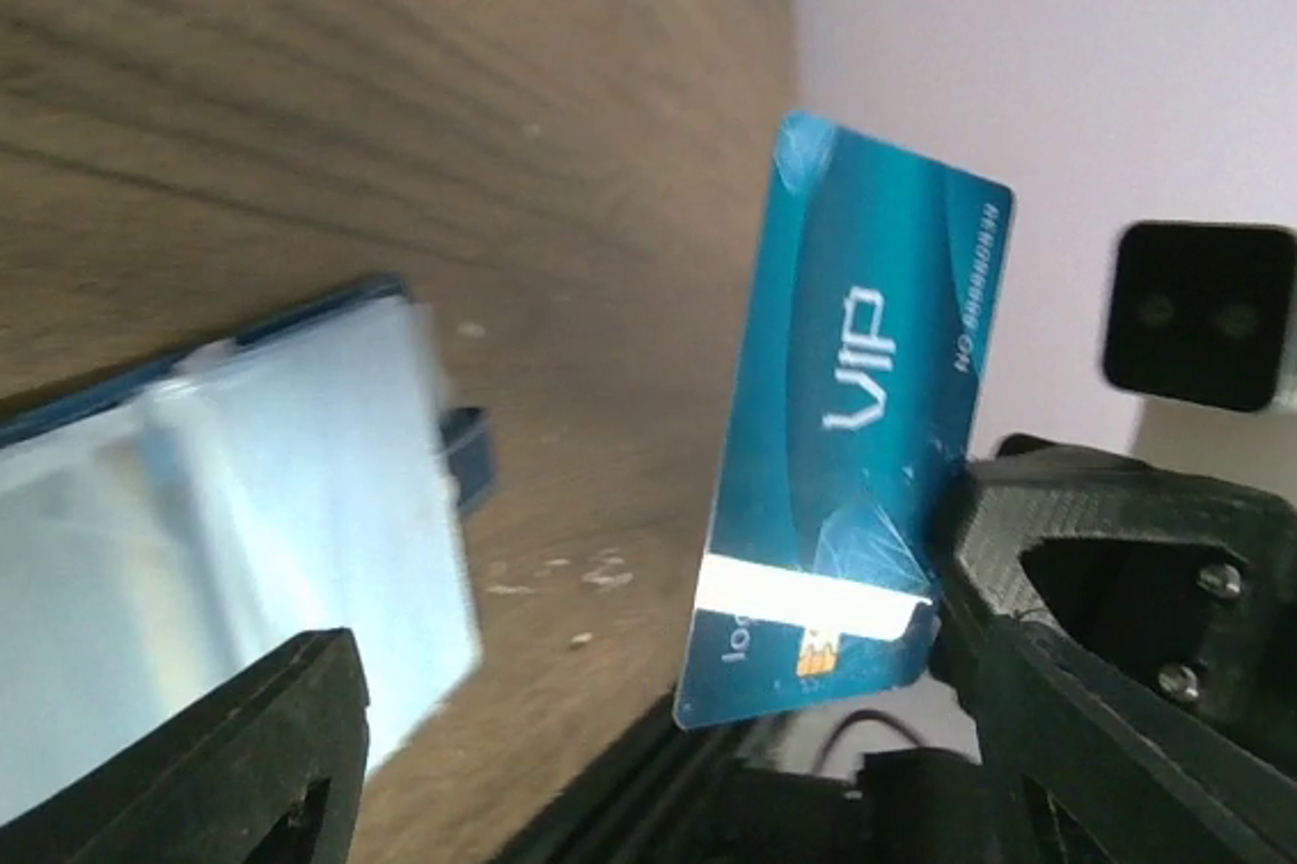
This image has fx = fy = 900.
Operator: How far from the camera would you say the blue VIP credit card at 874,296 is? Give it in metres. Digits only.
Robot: 0.128
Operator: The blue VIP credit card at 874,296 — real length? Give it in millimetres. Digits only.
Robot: 83
